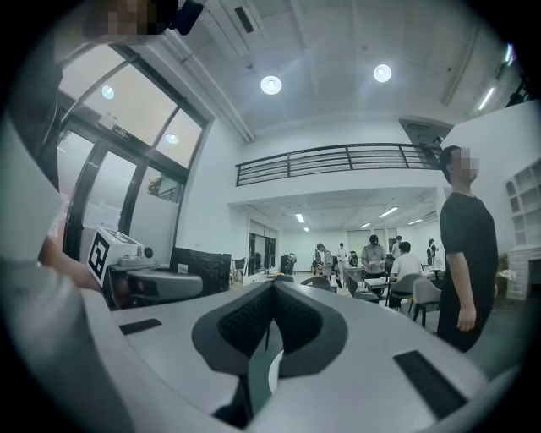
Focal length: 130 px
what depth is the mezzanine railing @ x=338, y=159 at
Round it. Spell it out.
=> Three hundred four centimetres
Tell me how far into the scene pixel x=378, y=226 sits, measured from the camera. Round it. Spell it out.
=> Six hundred eighty-three centimetres
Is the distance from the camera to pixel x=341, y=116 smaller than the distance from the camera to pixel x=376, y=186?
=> No
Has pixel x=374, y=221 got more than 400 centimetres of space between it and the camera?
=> Yes
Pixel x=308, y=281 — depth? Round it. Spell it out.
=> Two hundred thirty-five centimetres
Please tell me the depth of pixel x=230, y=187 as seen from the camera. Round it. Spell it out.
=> Three hundred eighty-two centimetres
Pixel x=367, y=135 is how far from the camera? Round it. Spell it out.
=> Three hundred centimetres
